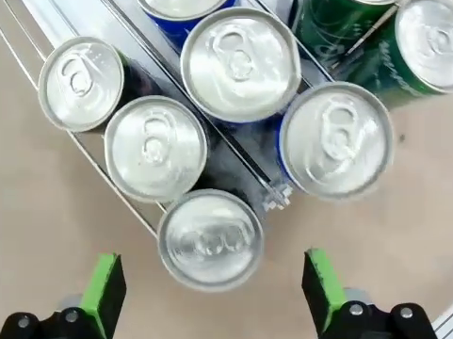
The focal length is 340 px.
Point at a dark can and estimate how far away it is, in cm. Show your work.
Position in the image: (211, 239)
Edge pixels: (179, 199), (242, 282)
Size in pixels = √((242 − 179)² + (282 − 199)²) = 104 px
Real size ≈ 5.2 cm
Distance from the camera = focal length × real size / size in pixels = 340 × 5.2 / 104 = 17.0 cm
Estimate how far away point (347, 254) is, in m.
0.278
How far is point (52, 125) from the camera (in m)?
0.299
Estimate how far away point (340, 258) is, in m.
0.279
